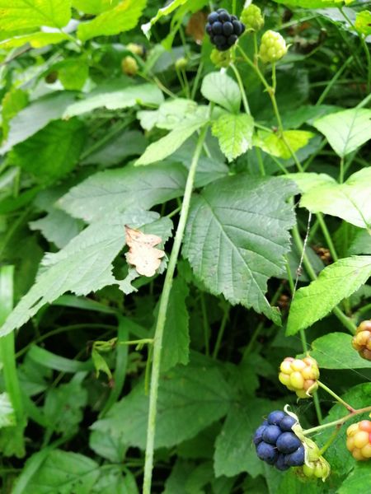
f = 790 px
**Question:** What's the z-distance of the yellowing leaf located at (143, 251) from the camera? (Unit: cm)
**Answer:** Maybe 27.8 cm.

**Question:** how much behind the ripe black blackberry located at (223, 29) is pixel (205, 386)
(Unit: cm)
**Answer:** Around 5.1 cm, I think.

**Question:** Work out how far the unripe green blackberry located at (299, 375) is from the blackberry located at (279, 441). (Unit: cm)
**Answer:** I'd say 2.1 cm.

**Question:** Which object has the greater depth, the jagged-edged leaf located at (241, 237) or the blackberry located at (279, 441)?
**Answer:** The jagged-edged leaf, by depth.

**Question:** Distance, the jagged-edged leaf located at (241, 237) to the yellowing leaf located at (143, 251)? (Unit: cm)
**Answer:** About 3.5 cm.

**Question:** the depth at the unripe green blackberry located at (299, 375)? (Unit: cm)
**Answer:** I'd estimate 23.2 cm.

**Question:** From the viewpoint of this shot, is pixel (58, 225) under 60 cm away? (Y/N)
**Answer:** Y

